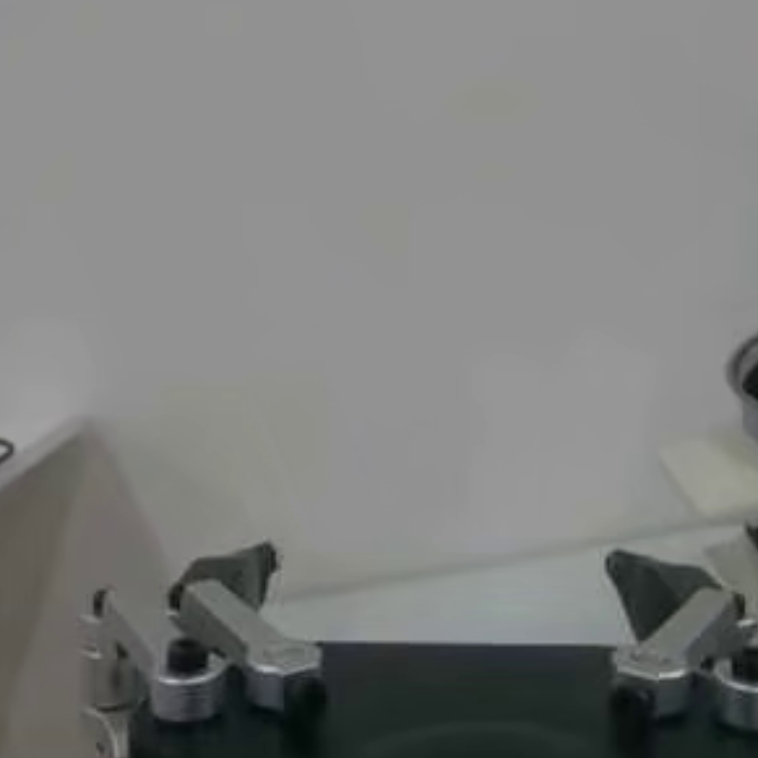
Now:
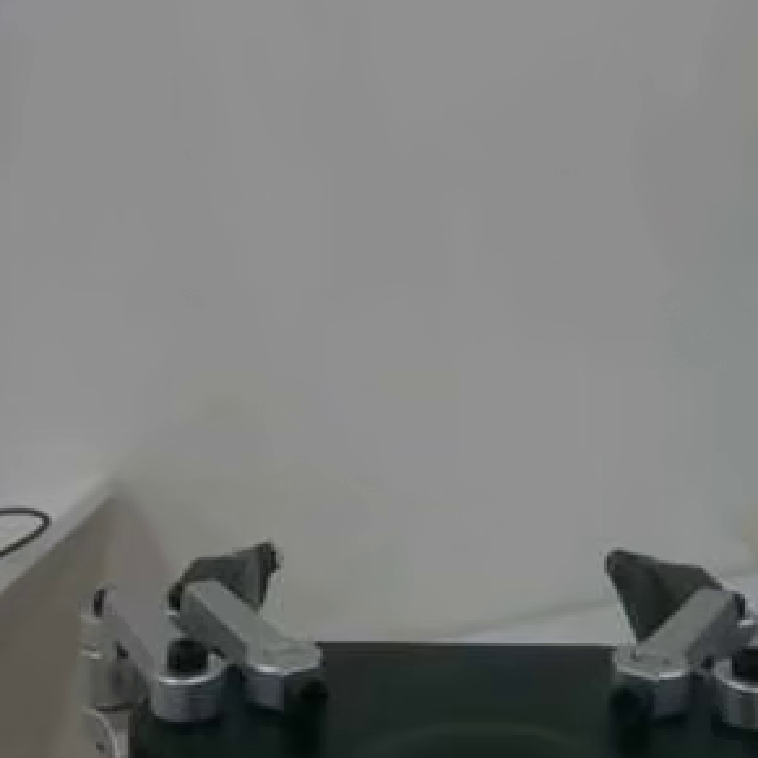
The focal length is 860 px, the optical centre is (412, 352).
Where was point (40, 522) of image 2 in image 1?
[4, 450]
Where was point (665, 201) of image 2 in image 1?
[628, 158]
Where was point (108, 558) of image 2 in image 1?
[77, 495]
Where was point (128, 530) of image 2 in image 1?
[99, 469]
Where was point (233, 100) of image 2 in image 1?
[206, 44]
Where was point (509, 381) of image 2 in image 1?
[470, 331]
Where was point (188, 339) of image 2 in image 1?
[158, 281]
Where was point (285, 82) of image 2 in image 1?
[258, 27]
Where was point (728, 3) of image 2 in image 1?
out of view
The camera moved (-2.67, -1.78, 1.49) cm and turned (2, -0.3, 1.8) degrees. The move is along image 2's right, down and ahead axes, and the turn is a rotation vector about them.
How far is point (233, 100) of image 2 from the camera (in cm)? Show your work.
Same point in image 1: (206, 44)
Lens distortion: small
With the camera's turn undone = (206, 44) rotated by (-2, 0.3, -1.8) degrees = (204, 84)
Disparity in x = 204 - 233 = -29 px
Pixels from centre = 204 - 412 = -208 px
Depth = (focal length · move right - pixels from centre · move ahead) / disparity = (860 · (-2.67) - (-208) · 1.49) / (-29) = (-2296.2 - (-309.92)) / (-29) = -1986.28 / (-29) = 68.5 cm
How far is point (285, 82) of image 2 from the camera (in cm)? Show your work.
Same point in image 1: (258, 27)
Lens distortion: small
With the camera's turn undone = (258, 27) rotated by (-2, 0.3, -1.8) degrees = (255, 66)
Disparity in x = 255 - 285 = -30 px
Pixels from centre = 255 - 412 = -157 px
Depth = (focal length · move right - pixels from centre · move ahead) / disparity = (860 · (-2.67) - (-157) · 1.49) / (-30) = (-2296.2 - (-233.93)) / (-30) = -2062.27 / (-30) = 68.7 cm
